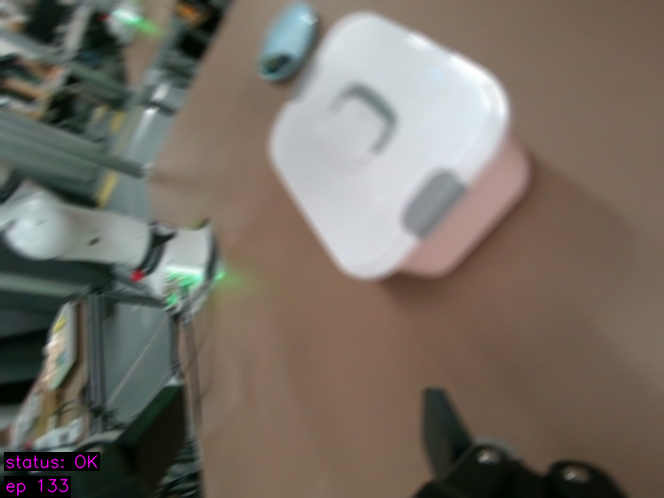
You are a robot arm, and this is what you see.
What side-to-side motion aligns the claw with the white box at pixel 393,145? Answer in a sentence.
With respect to the gripper tips, the lateral displacement of the white box at pixel 393,145 is 0.078 m right.

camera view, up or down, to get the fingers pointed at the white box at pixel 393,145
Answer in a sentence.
Per the wrist feed, pointing the jaws at the white box at pixel 393,145 needs a move up.

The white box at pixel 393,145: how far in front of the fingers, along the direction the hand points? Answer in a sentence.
The forward distance from the fingertips along the gripper's pointing direction to the white box at pixel 393,145 is 0.289 m.

